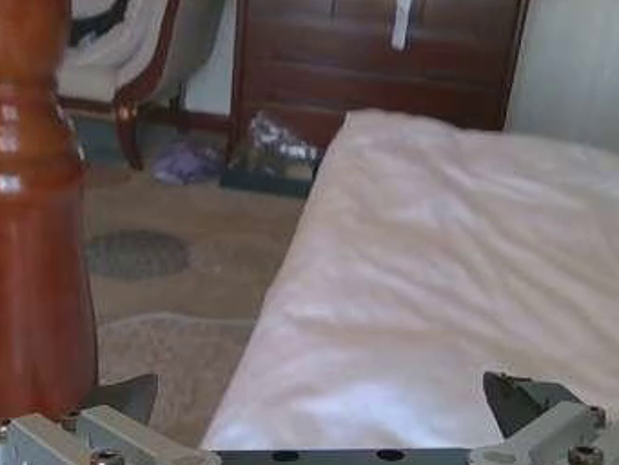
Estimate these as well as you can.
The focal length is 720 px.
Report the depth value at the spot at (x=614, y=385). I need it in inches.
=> It's 27.1 inches away.
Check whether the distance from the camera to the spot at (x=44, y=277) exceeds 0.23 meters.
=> Yes
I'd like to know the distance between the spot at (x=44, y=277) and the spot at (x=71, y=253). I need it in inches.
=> Looks like 1.0 inches.
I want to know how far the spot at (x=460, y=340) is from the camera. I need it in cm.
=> Its depth is about 73.4 centimeters.
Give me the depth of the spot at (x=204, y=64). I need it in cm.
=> Around 335.9 centimeters.
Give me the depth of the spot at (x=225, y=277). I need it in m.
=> That's 2.167 meters.
